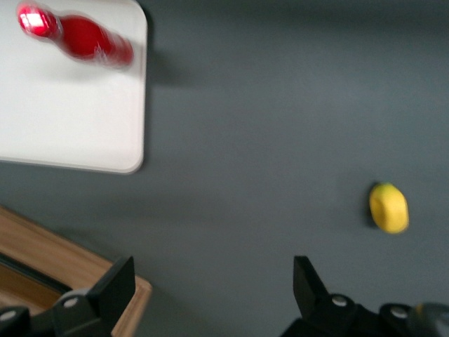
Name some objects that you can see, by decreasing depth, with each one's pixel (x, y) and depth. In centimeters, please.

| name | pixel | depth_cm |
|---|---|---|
| white tray | [56, 109] | 43.3 |
| yellow lemon | [389, 208] | 41.6 |
| red bottle | [80, 37] | 29.8 |

